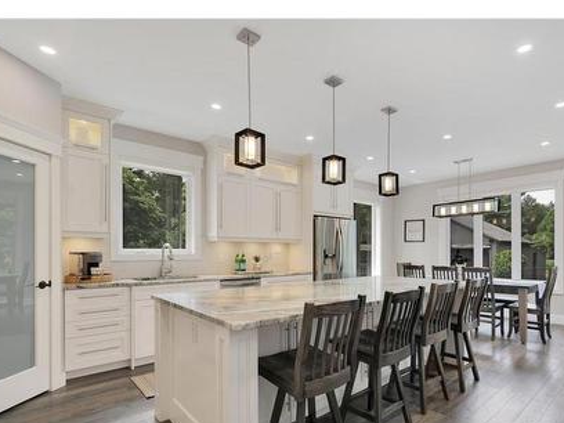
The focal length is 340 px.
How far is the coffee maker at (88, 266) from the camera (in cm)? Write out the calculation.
Opposite edges: (69, 253), (102, 254)
True span: about 34.8 cm
Span in pixels = sqrt((102 - 69)^2 + (254 - 253)^2) = 33 px
Distance = focal length * true span / span in pixels = 340 * 34.8 / 33 = 358.5 cm
